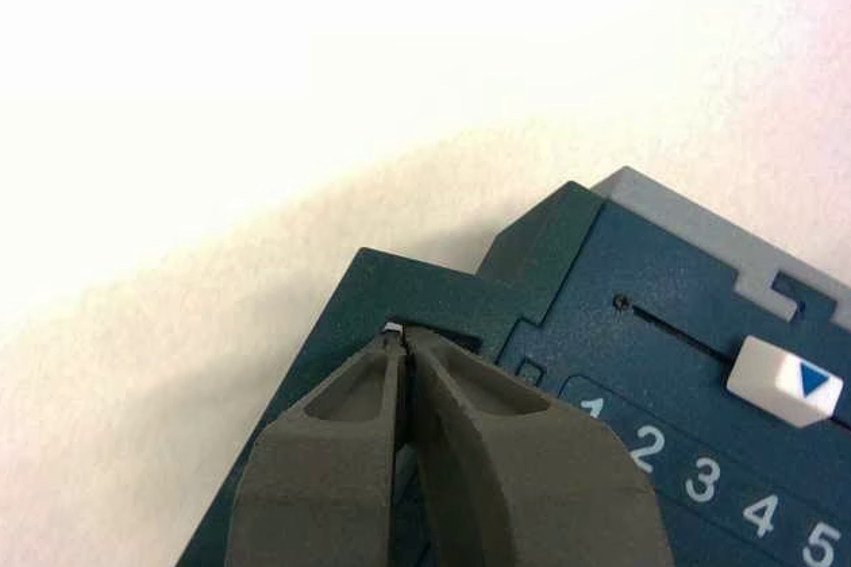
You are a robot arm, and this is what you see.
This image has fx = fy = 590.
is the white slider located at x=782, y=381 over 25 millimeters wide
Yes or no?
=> no
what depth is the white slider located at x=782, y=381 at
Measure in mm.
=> 126
